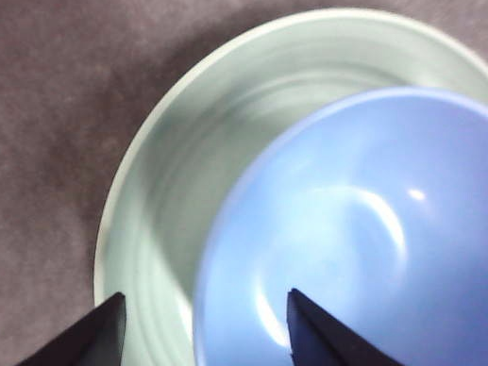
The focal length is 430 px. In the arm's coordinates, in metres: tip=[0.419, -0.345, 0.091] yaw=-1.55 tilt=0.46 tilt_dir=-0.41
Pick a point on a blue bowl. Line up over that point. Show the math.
Blue bowl: at (369, 208)
Going straight down, the gripper lands at: (209, 301)
Gap right in the picture ≈ 0.077 m
Gap up in the picture ≈ 0.029 m
Picture right, in the arm's axes = (cos(yaw), sin(yaw)) = (cos(-1.55), sin(-1.55)) = (0.021, -1.000)
Picture up, in the arm's axes = (-sin(yaw), cos(yaw)) = (1.000, 0.021)
Move = gap right · picture right + gap up · picture up = 0.077 · (0.021, -1.000) + 0.029 · (1.000, 0.021) = (0.031, -0.076) m
Goal = tip + move = (0.419, -0.345) + (0.031, -0.076) = (0.450, -0.421) m
Distance to move = √(0.031² + (-0.076)²) = 0.082 m
Lined up before the move (within 0.02 m)? 0.082 ≥ 0.02, so no
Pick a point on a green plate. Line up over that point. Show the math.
Green plate: at (296, 63)
Going straight down, the gripper lands at: (209, 301)
Gap right in the picture ≈ 0.043 m
Gap up in the picture ≈ 0.087 m
Picture right, in the arm's axes = (cos(yaw), sin(yaw)) = (cos(-1.55), sin(-1.55)) = (0.021, -1.000)
Picture up, in the arm's axes = (-sin(yaw), cos(yaw)) = (1.000, 0.021)
Move = gap right · picture right + gap up · picture up = 0.043 · (0.021, -1.000) + 0.087 · (1.000, 0.021) = (0.088, -0.041) m
Goal = tip + move = (0.419, -0.345) + (0.088, -0.041) = (0.507, -0.386) m
Distance to move = √(0.088² + (-0.041)²) = 0.097 m
Lined up before the move (within 0.02 m)? 0.097 ≥ 0.02, so no
